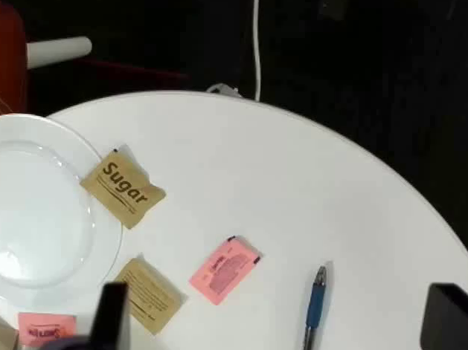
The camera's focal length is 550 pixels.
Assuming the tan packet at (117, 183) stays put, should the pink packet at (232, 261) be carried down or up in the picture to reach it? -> up
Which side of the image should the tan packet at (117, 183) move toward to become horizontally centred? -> right
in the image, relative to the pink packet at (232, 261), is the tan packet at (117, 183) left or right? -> left
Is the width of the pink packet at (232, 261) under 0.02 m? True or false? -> false
